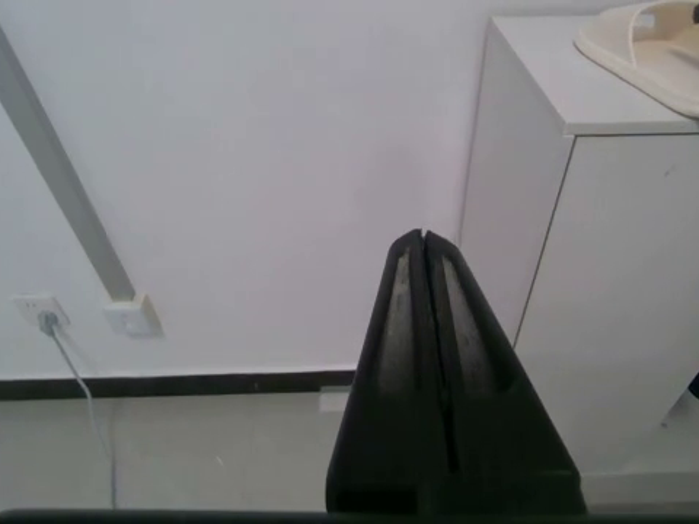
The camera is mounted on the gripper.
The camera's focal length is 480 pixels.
1. How far does the camera sit from the cabinet at (648, 262)?
a: 1841 millimetres
b: 597 millimetres
c: 1048 millimetres
d: 340 millimetres
d
2. How far does the camera sit from the spot at pixel (523, 156)?
a: 723 millimetres
b: 347 millimetres
b
3. How far does the camera sit from the spot at pixel (310, 189)?
a: 347 millimetres
b: 572 millimetres
b
4. How far does the camera sit from the spot at pixel (597, 118)?
a: 267 millimetres
b: 168 millimetres
a
